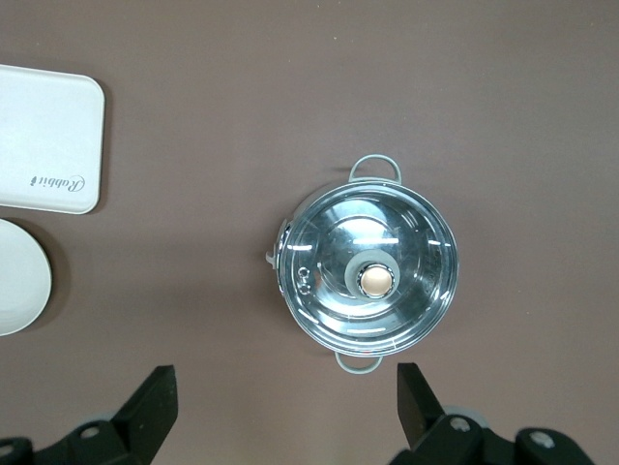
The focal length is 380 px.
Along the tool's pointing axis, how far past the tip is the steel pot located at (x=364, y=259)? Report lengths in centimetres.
30.6 cm
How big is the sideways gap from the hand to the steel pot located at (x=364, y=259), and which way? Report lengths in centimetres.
right: 7.9 cm
